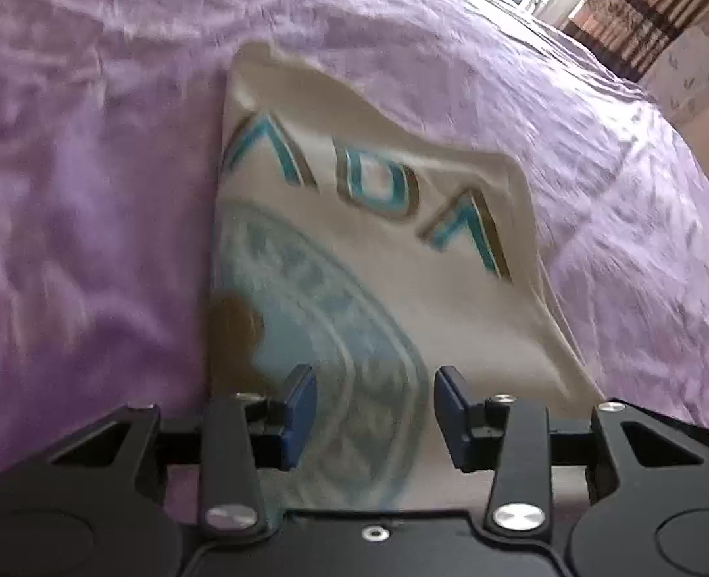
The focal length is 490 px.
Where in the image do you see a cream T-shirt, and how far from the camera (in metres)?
[387,250], 0.292 metres

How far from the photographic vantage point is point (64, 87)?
0.245 meters

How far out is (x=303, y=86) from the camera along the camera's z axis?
0.357m

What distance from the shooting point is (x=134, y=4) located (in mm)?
328

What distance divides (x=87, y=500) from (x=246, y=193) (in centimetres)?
22.1

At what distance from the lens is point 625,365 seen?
34.5 cm

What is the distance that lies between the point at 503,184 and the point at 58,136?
0.317 metres

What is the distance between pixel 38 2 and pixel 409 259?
34.4 centimetres

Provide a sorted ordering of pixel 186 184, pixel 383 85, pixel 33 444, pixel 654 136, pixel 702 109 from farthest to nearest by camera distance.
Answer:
pixel 702 109 > pixel 654 136 > pixel 383 85 > pixel 186 184 > pixel 33 444

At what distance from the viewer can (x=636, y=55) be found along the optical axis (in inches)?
69.93

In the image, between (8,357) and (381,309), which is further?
(381,309)

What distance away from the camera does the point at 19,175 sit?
0.659 ft

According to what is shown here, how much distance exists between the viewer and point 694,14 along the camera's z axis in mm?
1569

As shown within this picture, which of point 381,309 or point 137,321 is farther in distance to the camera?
point 381,309

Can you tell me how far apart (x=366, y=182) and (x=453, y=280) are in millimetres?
86

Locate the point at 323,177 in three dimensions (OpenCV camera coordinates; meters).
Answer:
(-0.020, -0.068, 0.297)

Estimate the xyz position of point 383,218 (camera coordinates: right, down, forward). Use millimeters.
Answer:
(18, -44, 308)

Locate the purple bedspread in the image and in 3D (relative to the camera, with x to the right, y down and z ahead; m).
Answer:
(25,171), at (-0.168, -0.056, 0.204)

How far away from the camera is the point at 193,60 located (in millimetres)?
318
